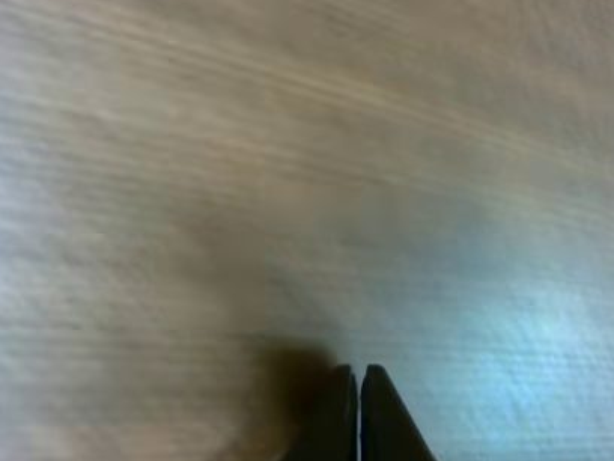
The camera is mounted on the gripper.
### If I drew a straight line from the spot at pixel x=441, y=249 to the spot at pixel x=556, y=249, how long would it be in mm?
approximately 36mm

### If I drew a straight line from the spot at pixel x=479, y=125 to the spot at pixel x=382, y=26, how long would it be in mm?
approximately 34mm

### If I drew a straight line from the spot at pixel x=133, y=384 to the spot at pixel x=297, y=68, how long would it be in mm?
approximately 68mm

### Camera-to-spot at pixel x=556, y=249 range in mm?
approximately 123mm

